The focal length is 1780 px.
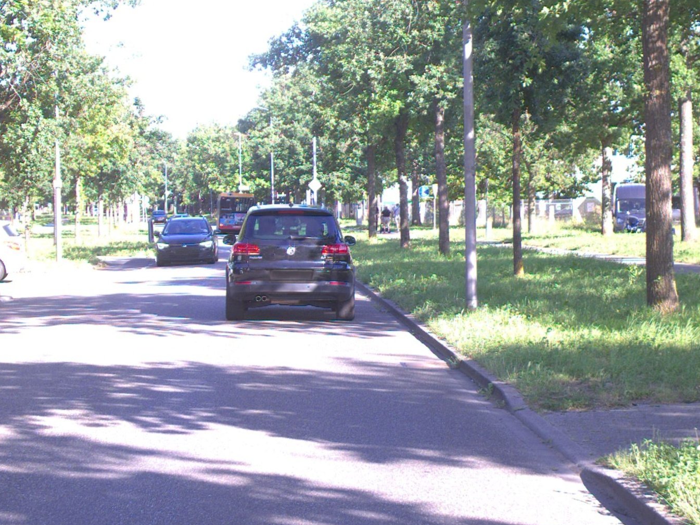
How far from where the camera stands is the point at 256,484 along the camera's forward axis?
10.1 metres

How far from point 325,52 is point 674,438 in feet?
152

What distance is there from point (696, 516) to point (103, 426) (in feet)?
17.6

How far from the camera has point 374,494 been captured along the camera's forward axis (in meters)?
9.60

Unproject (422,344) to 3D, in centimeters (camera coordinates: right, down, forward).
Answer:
(82, 92, 2017)

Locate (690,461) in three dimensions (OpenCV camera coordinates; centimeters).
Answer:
(186, 108, 979)

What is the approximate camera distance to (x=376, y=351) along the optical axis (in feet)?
62.3

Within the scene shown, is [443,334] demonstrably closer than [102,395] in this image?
No

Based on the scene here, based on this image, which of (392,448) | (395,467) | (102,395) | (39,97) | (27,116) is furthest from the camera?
(27,116)

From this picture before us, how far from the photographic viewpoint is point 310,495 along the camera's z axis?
966 cm

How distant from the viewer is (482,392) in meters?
15.0

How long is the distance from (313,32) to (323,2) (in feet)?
7.19

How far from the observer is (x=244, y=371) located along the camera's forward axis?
16.7 metres

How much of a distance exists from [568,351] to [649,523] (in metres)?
7.09

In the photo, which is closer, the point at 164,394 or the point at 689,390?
the point at 689,390

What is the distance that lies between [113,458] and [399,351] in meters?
8.23

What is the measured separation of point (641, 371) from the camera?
1475 cm

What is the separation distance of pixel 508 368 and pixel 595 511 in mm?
6619

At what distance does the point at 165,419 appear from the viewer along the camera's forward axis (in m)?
13.0

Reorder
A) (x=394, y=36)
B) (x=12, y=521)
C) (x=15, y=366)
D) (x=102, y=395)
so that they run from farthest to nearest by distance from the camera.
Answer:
(x=394, y=36), (x=15, y=366), (x=102, y=395), (x=12, y=521)

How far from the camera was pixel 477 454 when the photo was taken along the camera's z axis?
11234mm

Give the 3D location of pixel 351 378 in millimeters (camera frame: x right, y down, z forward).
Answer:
(10, 1040, 16128)

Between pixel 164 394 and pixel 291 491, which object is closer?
pixel 291 491
